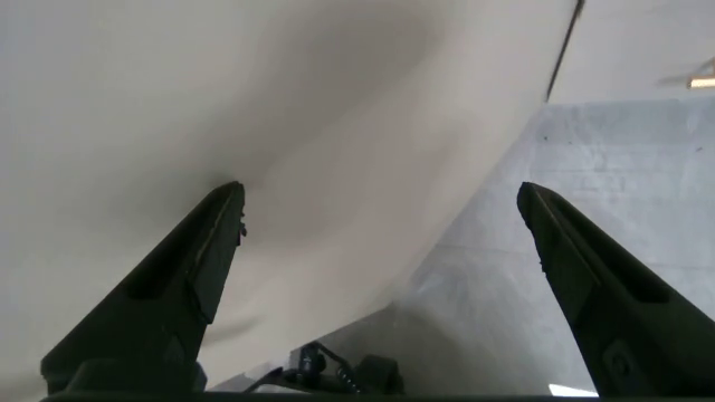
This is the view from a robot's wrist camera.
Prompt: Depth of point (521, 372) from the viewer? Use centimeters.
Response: 63.5 cm.

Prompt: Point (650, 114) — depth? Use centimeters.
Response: 62.5 cm.

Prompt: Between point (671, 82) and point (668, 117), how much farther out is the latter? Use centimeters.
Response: 15.3 cm.

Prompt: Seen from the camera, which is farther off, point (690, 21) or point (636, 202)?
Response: Point (636, 202).

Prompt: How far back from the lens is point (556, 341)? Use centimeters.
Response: 62.3 cm.

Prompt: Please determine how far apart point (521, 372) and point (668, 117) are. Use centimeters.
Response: 49.5 cm.

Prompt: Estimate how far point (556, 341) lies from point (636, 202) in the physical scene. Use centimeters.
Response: 26.7 cm.

